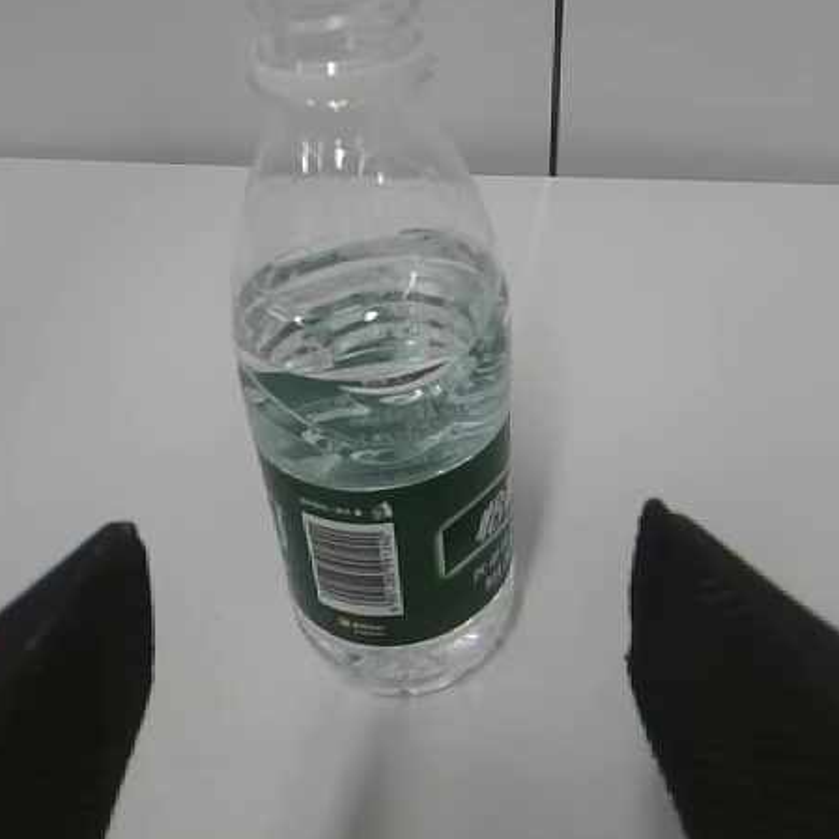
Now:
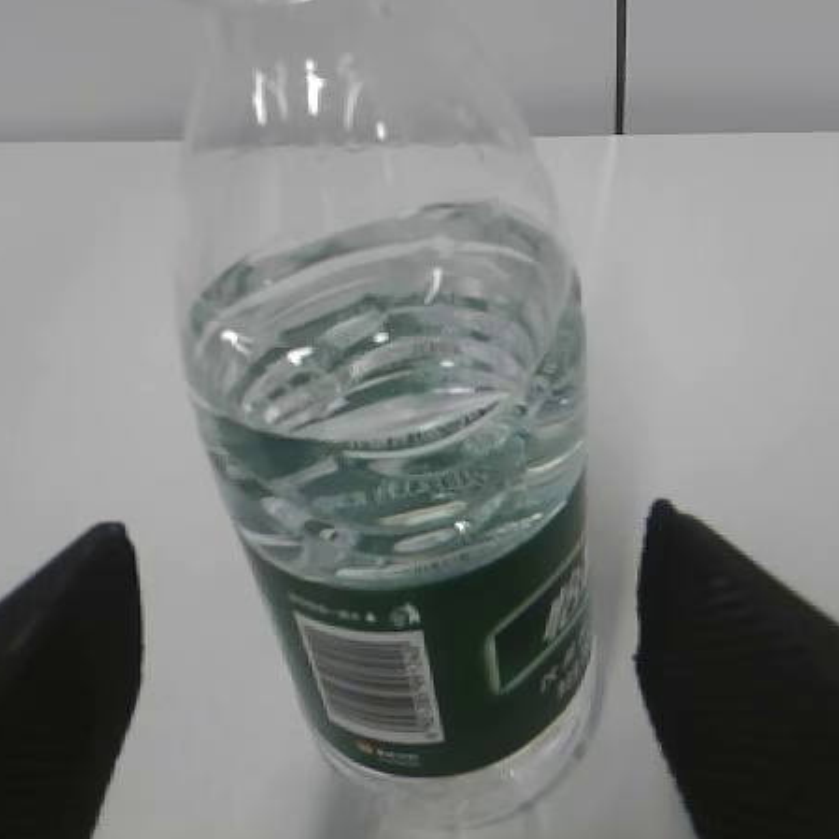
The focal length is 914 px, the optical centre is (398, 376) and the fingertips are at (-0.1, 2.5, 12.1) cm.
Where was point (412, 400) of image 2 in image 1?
[383, 365]
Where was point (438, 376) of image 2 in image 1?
[402, 351]
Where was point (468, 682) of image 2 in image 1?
[422, 567]
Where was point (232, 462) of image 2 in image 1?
[262, 394]
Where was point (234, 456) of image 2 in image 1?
[264, 389]
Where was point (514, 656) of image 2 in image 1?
[455, 549]
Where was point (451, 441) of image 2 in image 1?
[415, 386]
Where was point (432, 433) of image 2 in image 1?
[402, 378]
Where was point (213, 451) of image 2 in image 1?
[247, 387]
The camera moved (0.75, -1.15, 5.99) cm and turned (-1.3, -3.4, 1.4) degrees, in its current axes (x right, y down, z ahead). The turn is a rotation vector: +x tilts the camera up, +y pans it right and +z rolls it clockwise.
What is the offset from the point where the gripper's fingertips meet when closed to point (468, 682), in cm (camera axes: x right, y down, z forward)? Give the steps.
Same point in image 1: (422, 567)
Lens distortion: small
Without the rotation = (422, 567) rotated by (1.3, 3.4, -1.4) degrees = (481, 545)
Disparity in y = 545 - 682 = -137 px
Pixels from centre = 545 - 376 = 169 px
Depth = (focal length * move down - pixels from centre * move ahead) / disparity = (914 * (-1.15) - 169 * 5.99) / (-137) = (-1051.1 - 1012.31) / (-137) = -2063.41 / (-137) = 15.1 cm
Right of the camera = (x - centre x) * depth / focal length = (468 - 398) * 15.1 / 914 = 1.2 cm
Down from the camera = (y - centre y) * depth / focal length = (682 - 376) * 15.1 / 914 = 5.1 cm
Offset = (right, down, depth) - fingertips = (1.2, 5.1, 15.1) - (-0.1, 2.5, 12.1) = (1.3, 2.6, 3.0) cm
If I closed now, would that point be between the fingertips? no
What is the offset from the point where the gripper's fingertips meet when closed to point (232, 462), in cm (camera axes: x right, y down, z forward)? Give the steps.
Same point in image 1: (262, 394)
Lens distortion: small
Without the rotation = (262, 394) rotated by (1.3, 3.4, -1.4) degrees = (317, 376)
Disparity in y = 376 - 462 = -86 px
Pixels from centre = 376 - 376 = 0 px
Depth = (focal length * move down - pixels from centre * move ahead) / disparity = (914 * (-1.15) - 0 * 5.99) / (-86) = (-1051.1 - 0) / (-86) = -1051.1 / (-86) = 12.2 cm
Right of the camera = (x - centre x) * depth / focal length = (232 - 398) * 12.2 / 914 = -2.2 cm
Down from the camera = (y - centre y) * depth / focal length = (462 - 376) * 12.2 / 914 = 1.1 cm
Offset = (right, down, depth) - fingertips = (-2.2, 1.1, 12.2) - (-0.1, 2.5, 12.1) = (-2.1, -1.4, 0.1) cm
If I closed now, would that point be between the fingertips? maybe
